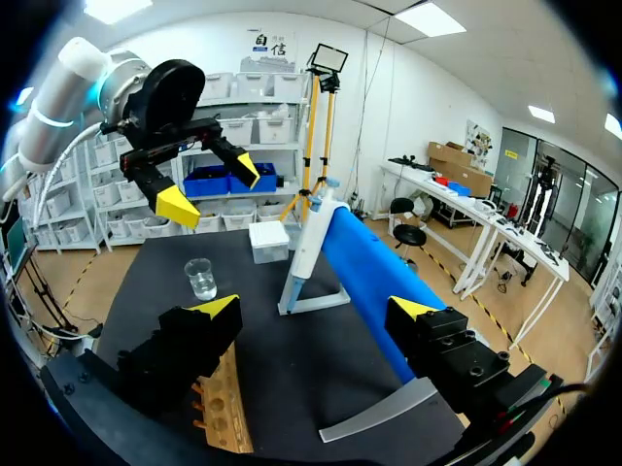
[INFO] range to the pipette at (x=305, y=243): 10.8 inches
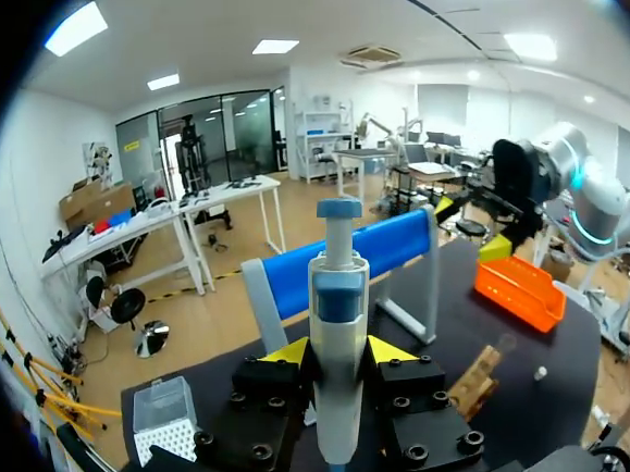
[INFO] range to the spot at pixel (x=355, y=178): 180.8 inches
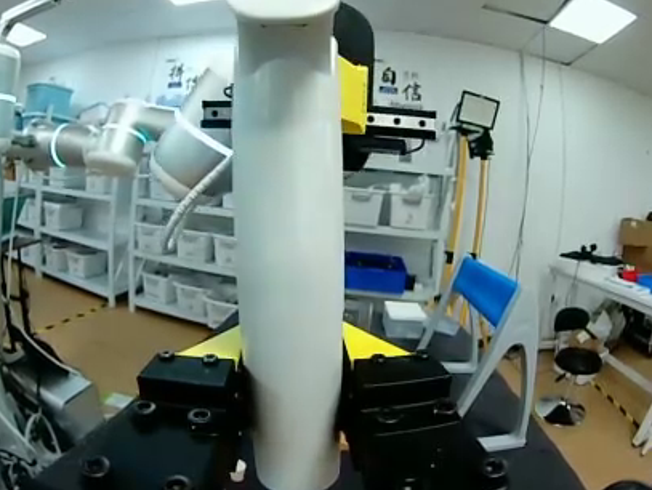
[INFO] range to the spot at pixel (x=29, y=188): 100.6 inches
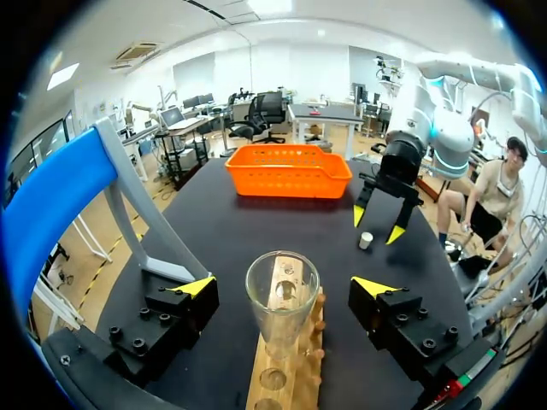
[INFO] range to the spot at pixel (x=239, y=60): 139.9 inches
